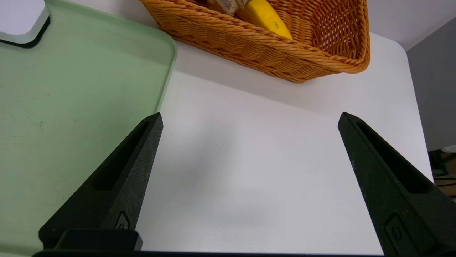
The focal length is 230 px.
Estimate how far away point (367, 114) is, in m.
0.354
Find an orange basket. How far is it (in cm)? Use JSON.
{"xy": [182, 18], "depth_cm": 23.4}
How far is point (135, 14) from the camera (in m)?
0.314
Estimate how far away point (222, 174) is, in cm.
26.1
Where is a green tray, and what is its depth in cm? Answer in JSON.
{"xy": [83, 83], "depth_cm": 25.7}
